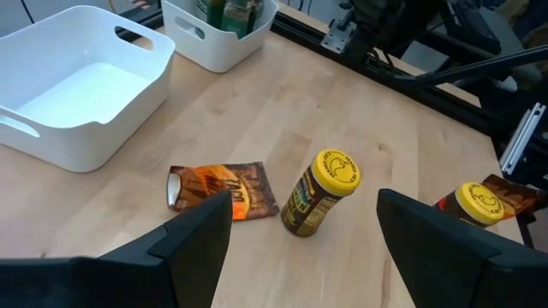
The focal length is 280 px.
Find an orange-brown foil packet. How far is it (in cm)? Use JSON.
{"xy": [194, 182], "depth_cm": 29.8}
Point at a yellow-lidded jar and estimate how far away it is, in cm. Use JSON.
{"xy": [330, 180], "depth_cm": 25.2}
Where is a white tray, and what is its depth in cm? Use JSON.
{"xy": [84, 80], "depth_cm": 37.7}
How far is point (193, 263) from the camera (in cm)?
7.3
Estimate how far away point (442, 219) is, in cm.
7.7
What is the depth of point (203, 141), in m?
0.378
